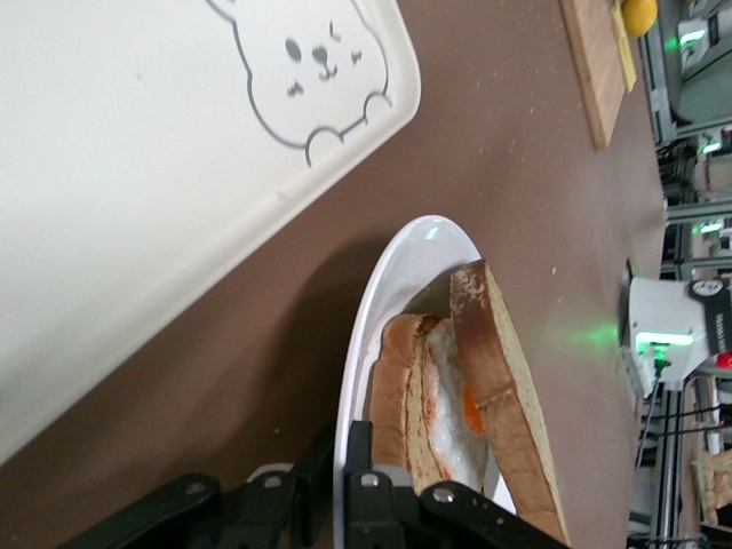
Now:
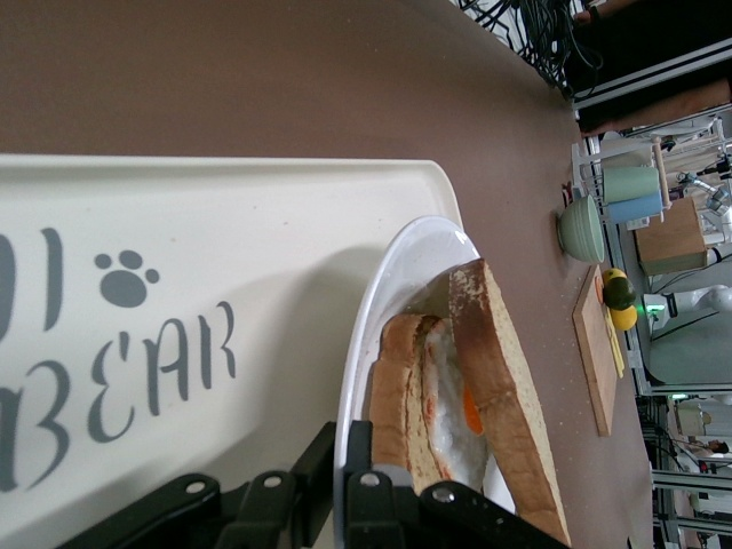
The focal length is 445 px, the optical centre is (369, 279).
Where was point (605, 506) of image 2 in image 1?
[599, 221]
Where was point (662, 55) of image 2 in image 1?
out of view
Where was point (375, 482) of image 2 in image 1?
on the gripper
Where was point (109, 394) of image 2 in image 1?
out of view
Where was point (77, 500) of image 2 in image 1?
out of view
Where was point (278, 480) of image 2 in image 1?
on the gripper
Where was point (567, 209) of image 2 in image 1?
out of view
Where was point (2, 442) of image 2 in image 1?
out of view
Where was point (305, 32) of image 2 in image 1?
out of view
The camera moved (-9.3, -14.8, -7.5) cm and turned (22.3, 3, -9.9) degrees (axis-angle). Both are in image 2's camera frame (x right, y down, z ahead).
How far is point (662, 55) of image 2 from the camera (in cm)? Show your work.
In image 1: out of view, so can't triangulate
Depth by eye ~ 107.8 cm
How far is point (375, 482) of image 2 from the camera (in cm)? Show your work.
In image 1: it moves with the camera, so can't triangulate
Depth by eye ~ 11.7 cm
